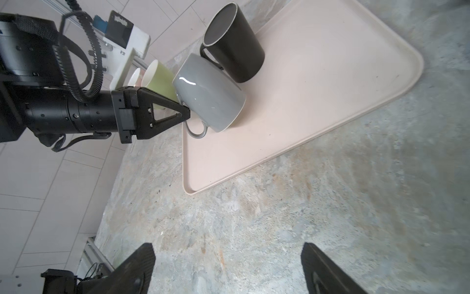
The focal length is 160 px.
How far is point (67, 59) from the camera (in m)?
0.18
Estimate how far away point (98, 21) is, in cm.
20.2
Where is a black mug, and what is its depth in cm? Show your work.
Pixel: (230, 42)
Edge pixels: (209, 23), (262, 62)
Apparent size = √((262 − 209)² + (62 − 23)²) = 66 px
Real size ≈ 12.1 cm
Distance from the camera = focal length × real size ÷ apparent size = 160 × 12.1 ÷ 66 = 29.3 cm
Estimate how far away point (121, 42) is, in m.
0.21
